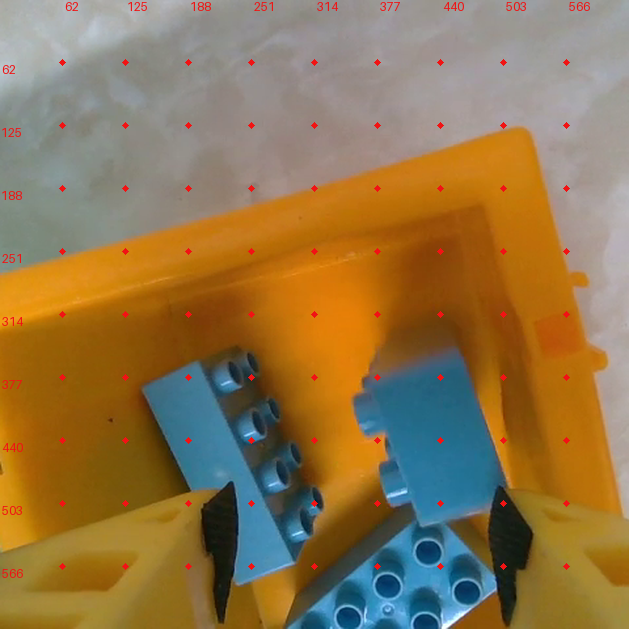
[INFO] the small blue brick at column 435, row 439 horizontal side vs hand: right
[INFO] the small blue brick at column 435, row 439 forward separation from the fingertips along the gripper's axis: 29 mm
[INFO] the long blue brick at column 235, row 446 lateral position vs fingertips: left: 35 mm
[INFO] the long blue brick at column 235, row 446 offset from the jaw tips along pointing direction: 45 mm
